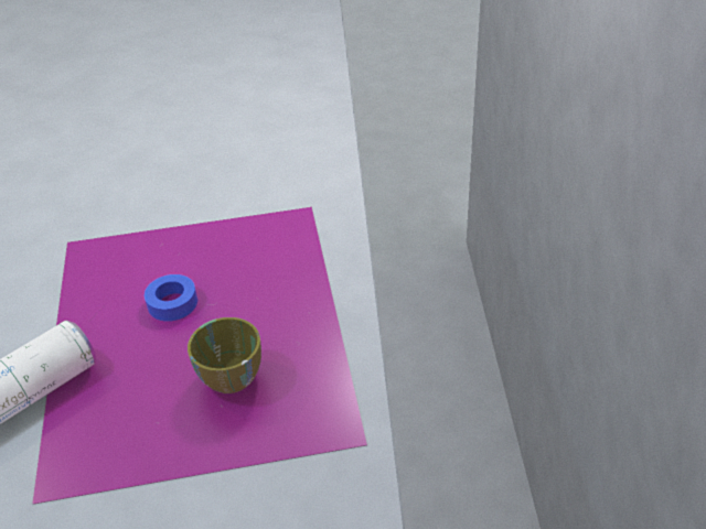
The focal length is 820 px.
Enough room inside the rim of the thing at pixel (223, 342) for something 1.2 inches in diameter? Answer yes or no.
Yes.
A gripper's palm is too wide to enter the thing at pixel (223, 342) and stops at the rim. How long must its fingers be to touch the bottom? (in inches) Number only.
1.8
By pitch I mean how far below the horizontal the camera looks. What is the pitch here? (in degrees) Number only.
42
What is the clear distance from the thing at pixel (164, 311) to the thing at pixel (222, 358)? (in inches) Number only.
2.9
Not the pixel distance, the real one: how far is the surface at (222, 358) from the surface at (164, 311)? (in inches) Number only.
3.7
